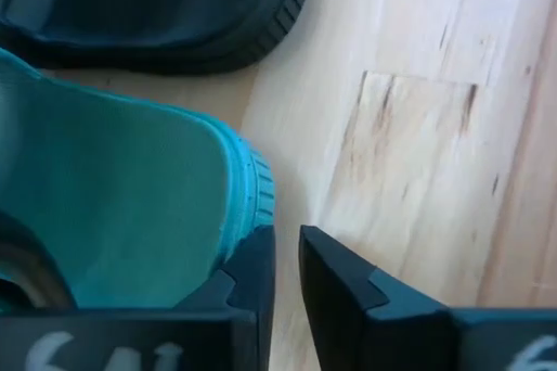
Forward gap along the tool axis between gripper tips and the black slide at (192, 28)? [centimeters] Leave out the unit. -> 5.9
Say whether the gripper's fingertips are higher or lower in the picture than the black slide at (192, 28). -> lower
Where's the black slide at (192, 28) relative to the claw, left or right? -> left
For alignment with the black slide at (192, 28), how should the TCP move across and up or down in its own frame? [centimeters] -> 3.7 left and 6.5 up
